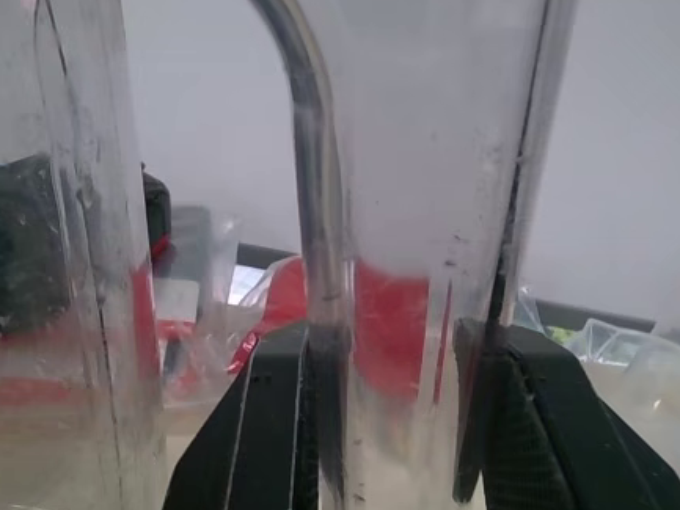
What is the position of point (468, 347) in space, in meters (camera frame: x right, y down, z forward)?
(0.015, 0.011, 0.074)

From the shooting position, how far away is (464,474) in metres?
0.09

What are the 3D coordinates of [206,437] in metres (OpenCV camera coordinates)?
(-0.014, 0.020, 0.065)

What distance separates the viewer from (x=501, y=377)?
77mm

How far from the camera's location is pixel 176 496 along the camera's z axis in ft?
0.19

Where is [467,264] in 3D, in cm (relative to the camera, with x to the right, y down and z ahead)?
(1.4, 0.1, 7.0)

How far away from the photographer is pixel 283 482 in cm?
5.8

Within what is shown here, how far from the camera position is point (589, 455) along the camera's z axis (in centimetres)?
6.2

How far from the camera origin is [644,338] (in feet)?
1.33

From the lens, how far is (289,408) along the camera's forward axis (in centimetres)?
6.7

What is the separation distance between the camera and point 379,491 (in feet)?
0.27

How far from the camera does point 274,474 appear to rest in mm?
59
